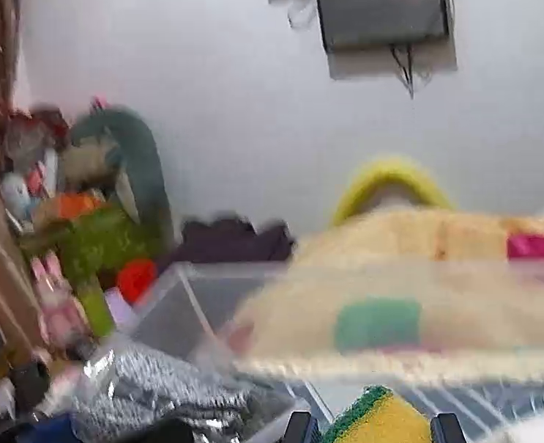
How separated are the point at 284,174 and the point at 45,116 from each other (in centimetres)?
111.1

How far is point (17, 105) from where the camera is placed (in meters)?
1.98

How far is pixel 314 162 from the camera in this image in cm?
161.1

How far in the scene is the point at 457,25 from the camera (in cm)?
126.7

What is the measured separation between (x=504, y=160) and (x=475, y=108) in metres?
0.20

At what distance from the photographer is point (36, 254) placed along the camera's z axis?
1.61 metres

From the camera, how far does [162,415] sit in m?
0.16

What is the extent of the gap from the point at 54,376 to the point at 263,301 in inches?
37.93

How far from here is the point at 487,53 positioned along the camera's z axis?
1257 millimetres

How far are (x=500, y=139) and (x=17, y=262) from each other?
182.6 centimetres

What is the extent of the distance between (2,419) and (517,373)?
0.867ft

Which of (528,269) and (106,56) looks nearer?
(528,269)

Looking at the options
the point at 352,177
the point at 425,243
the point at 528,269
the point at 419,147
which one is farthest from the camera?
the point at 352,177

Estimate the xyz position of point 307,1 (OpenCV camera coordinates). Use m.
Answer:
(0.081, -0.760, 1.427)

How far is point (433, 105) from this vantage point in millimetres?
1386

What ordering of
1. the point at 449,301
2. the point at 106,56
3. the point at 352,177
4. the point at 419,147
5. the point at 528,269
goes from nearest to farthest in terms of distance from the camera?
1. the point at 528,269
2. the point at 449,301
3. the point at 419,147
4. the point at 352,177
5. the point at 106,56

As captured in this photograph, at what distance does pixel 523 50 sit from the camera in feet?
3.96

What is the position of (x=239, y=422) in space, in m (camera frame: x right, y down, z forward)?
(-0.015, 0.079, 0.169)

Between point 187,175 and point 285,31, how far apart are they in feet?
2.25

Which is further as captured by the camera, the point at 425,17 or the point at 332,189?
the point at 332,189

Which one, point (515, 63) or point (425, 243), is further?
point (515, 63)

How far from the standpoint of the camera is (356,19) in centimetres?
132.1

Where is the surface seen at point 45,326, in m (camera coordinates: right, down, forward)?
(-0.597, 0.231, 1.051)
